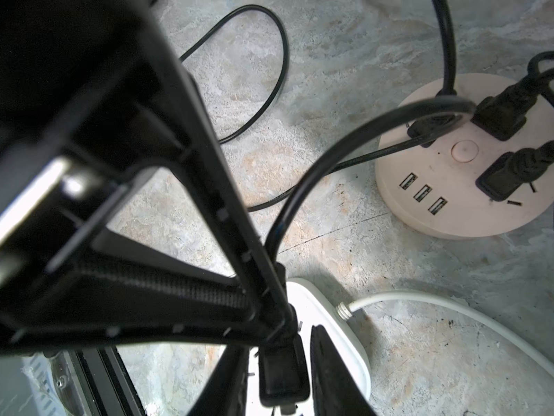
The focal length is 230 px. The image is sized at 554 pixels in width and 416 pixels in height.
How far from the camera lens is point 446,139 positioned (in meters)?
0.16

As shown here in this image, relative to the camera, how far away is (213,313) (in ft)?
0.23

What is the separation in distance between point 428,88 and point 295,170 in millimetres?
117

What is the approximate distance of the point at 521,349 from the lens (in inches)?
6.24

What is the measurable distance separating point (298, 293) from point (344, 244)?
0.186 feet

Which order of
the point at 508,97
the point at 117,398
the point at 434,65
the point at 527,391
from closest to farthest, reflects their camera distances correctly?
the point at 508,97 < the point at 527,391 < the point at 434,65 < the point at 117,398

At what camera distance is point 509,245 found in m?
0.17

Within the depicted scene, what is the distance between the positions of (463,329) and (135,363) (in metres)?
0.30

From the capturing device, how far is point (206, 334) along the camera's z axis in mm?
67

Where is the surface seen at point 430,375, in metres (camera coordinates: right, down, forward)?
(0.111, 0.113, 0.171)

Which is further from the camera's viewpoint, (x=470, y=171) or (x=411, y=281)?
(x=411, y=281)

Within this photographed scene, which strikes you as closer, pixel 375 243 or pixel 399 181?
pixel 399 181

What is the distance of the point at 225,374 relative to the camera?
0.227 feet

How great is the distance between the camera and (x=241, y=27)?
270 mm

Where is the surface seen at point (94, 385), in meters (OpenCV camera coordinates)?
(-0.201, 0.182, 0.257)

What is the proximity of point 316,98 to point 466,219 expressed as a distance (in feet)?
0.51

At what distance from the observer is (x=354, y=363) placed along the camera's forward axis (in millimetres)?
161
